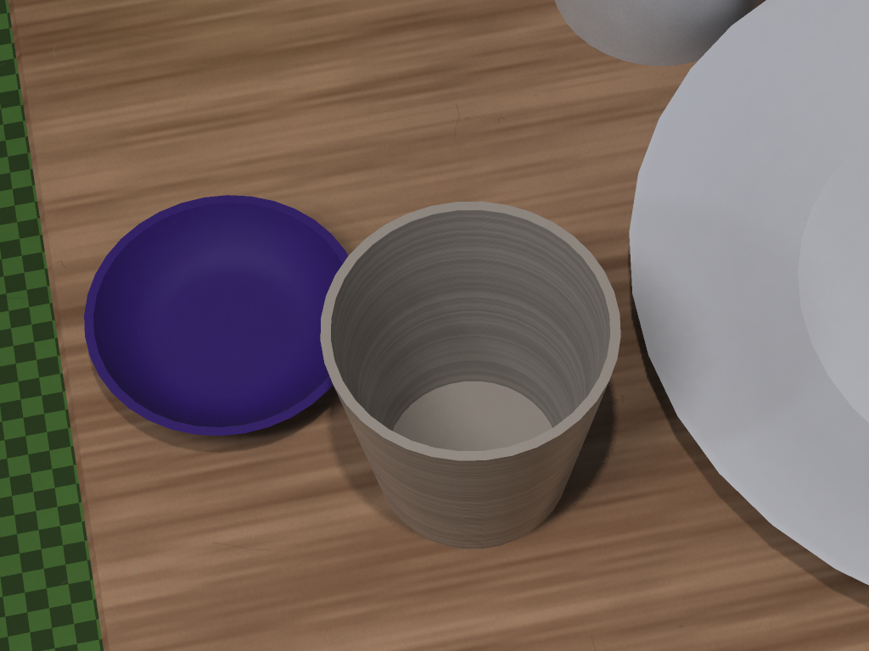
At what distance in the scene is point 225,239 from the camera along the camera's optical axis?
0.832 metres

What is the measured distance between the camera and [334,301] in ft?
2.394

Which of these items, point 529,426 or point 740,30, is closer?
point 529,426

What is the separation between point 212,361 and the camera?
2.670ft

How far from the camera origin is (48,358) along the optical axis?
62.50 inches

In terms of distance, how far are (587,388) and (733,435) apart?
5.6 centimetres

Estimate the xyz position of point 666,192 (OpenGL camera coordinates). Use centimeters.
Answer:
(7.6, 4.3, -82.3)

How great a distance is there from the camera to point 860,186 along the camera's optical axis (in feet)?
2.762

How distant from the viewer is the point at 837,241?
831 mm

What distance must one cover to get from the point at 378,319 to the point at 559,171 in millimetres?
119

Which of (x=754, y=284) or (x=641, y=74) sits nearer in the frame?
(x=754, y=284)

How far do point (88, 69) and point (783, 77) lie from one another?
0.240 metres

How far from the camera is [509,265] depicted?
2.496ft

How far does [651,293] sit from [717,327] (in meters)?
0.024

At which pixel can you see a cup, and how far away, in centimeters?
(471, 364), 80.1 centimeters

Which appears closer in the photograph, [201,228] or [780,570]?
[780,570]

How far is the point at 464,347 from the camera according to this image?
0.795 metres

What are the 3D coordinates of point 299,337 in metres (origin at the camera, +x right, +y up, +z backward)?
(-0.044, -0.004, -0.817)
